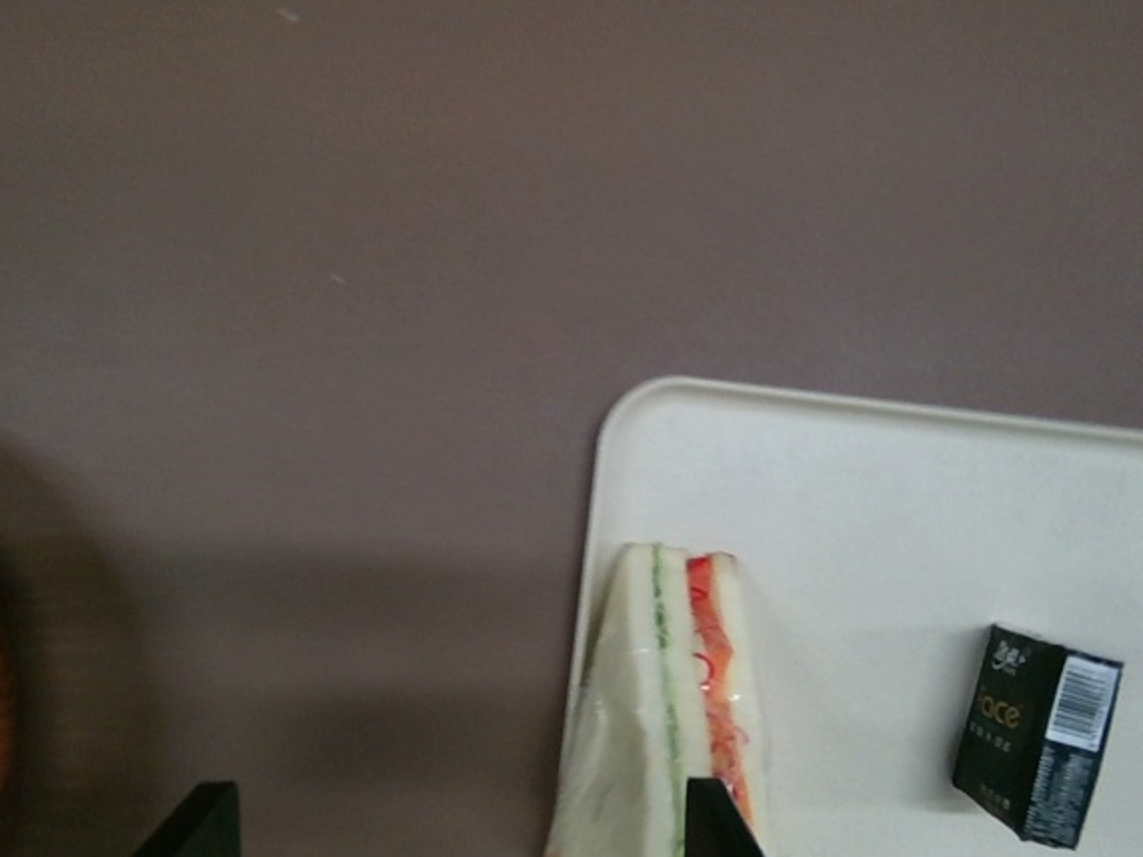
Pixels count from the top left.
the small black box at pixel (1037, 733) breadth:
52 millimetres
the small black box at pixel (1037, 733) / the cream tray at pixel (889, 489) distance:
108 millimetres
